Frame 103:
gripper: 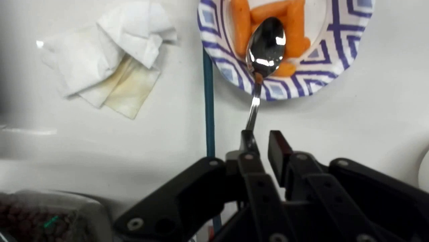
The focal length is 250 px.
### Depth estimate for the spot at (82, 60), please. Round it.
0.23 m.

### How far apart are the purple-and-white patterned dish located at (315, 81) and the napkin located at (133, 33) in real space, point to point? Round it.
0.17 m.

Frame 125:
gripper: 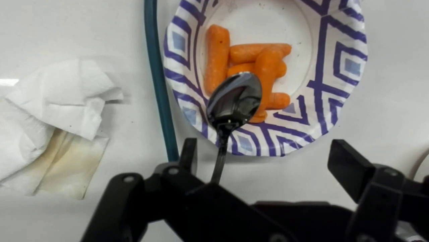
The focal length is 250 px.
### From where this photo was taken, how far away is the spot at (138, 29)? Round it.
0.18 m.

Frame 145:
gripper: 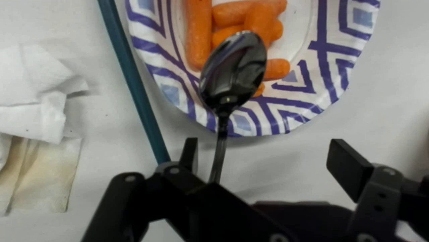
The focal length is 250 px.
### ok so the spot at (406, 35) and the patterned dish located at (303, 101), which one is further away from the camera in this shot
The spot at (406, 35).

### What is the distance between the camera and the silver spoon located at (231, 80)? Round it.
0.13 m.

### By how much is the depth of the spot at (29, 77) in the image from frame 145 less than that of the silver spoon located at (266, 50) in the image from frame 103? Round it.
0.09 m.

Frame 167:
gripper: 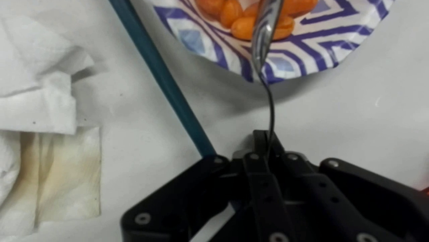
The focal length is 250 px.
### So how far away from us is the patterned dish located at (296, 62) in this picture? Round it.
0.13 m.

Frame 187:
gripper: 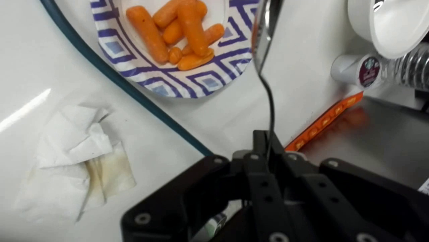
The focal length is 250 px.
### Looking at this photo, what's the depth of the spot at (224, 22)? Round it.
0.25 m.

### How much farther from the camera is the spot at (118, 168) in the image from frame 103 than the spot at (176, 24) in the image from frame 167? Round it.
0.17 m.

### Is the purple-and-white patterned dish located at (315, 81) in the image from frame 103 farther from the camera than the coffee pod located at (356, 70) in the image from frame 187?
Nope.

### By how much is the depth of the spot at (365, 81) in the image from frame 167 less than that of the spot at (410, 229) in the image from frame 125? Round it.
0.08 m.

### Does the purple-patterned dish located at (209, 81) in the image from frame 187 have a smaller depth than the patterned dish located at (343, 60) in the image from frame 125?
Nope.

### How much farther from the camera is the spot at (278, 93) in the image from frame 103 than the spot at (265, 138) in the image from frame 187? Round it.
0.06 m.

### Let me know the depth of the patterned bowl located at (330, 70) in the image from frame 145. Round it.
0.17 m.

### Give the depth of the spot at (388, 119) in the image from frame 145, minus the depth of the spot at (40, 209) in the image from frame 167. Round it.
0.09 m.

